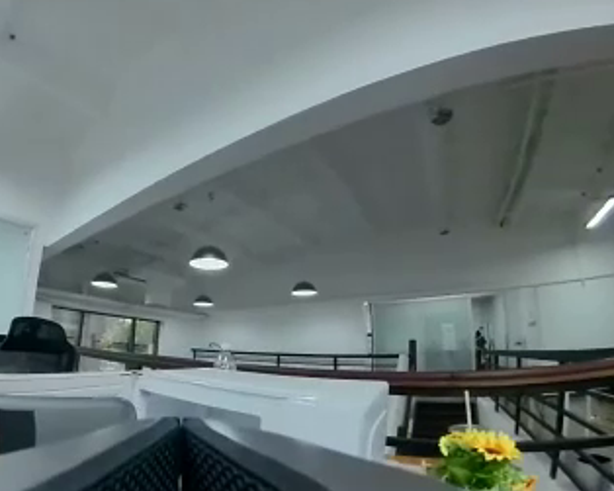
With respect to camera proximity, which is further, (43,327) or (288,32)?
(288,32)

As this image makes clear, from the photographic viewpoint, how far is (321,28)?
150.9 centimetres

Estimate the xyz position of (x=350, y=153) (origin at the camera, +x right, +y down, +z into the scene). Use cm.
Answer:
(50.3, -99.2, 338.4)

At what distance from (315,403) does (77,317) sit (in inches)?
224.13

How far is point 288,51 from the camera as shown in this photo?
156.8 cm

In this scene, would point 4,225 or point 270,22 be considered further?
point 4,225

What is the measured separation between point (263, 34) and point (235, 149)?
79.0 centimetres

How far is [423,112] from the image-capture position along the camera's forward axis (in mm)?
2893

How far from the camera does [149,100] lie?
204.7cm

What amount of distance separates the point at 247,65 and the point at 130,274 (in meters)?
4.542

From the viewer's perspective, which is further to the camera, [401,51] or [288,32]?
[288,32]

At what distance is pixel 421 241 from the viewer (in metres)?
5.273

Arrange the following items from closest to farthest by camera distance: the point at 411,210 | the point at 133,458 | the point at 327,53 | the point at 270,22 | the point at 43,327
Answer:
the point at 133,458 < the point at 43,327 < the point at 327,53 < the point at 270,22 < the point at 411,210

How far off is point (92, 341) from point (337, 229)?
15.552 ft

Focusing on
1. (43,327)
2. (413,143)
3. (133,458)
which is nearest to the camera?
(133,458)

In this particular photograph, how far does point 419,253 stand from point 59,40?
5.561 m

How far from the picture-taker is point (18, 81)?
65.20 inches

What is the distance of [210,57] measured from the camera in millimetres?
1832

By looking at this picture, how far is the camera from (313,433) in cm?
32.2

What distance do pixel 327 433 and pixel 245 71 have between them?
188.6 centimetres

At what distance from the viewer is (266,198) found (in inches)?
157.03

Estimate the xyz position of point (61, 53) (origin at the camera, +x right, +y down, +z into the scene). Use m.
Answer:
(-1.887, -1.770, 1.738)

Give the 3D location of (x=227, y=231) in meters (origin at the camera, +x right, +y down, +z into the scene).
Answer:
(-1.230, -0.233, 4.639)
